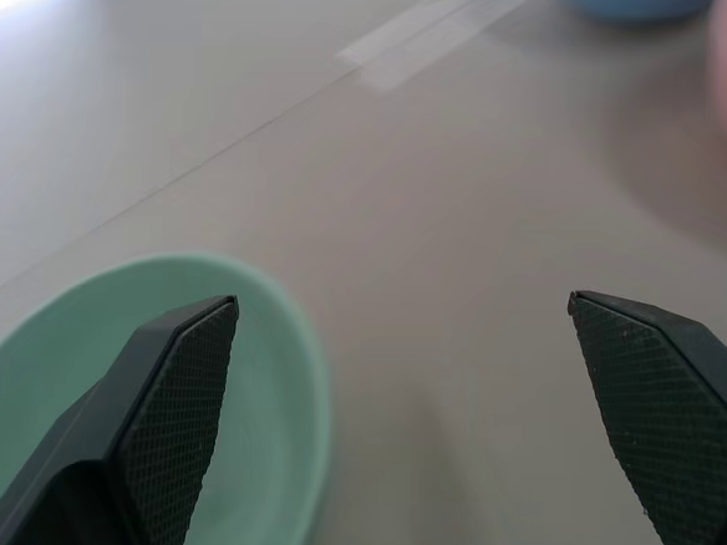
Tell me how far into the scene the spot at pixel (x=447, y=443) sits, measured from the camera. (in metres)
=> 0.165 metres
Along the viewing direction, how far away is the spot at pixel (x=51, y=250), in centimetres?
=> 31.8 centimetres
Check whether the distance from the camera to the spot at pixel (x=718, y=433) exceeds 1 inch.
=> yes
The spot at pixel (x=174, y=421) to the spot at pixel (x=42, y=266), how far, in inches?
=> 11.9 inches
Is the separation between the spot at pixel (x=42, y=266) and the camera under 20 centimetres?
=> no
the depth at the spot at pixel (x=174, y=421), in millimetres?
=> 70 millimetres
